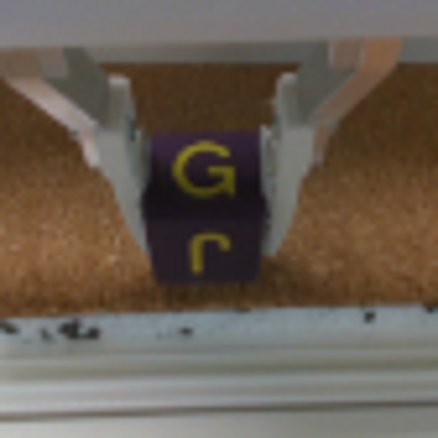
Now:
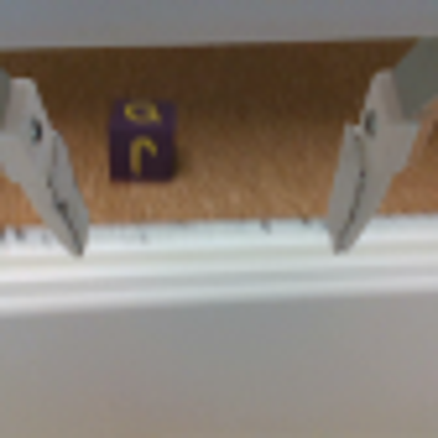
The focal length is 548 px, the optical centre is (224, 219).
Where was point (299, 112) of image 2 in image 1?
[395, 152]
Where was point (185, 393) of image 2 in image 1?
out of view
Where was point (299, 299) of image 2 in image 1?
out of view
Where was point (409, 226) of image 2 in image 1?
out of view
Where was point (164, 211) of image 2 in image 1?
[213, 289]
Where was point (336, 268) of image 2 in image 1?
out of view
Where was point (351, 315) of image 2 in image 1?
out of view
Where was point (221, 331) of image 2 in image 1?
out of view
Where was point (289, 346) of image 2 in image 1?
out of view
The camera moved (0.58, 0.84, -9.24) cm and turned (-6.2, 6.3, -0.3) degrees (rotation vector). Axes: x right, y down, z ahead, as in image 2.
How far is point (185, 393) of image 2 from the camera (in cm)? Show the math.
Same point in image 1: out of view, so can't triangulate
Depth ≈ 27.8 cm
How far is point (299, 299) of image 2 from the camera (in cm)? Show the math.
Same point in image 1: out of view, so can't triangulate
Depth ≈ 26.8 cm
